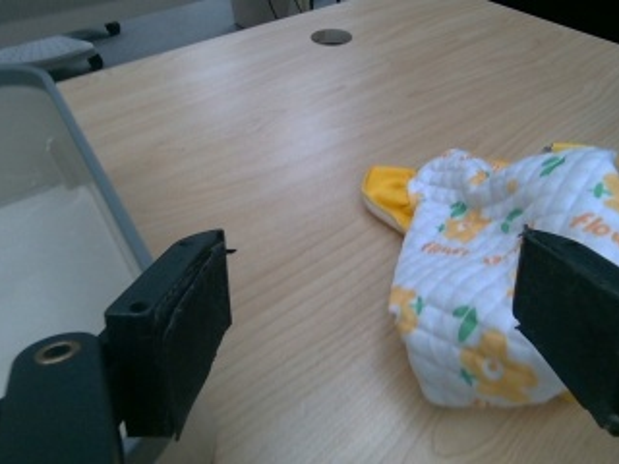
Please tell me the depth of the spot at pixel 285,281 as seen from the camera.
25 cm.

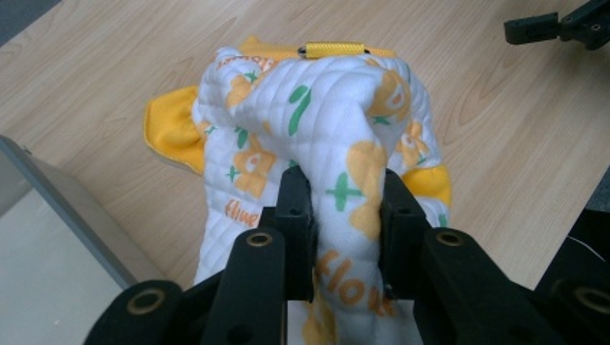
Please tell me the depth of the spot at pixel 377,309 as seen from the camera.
8 cm.

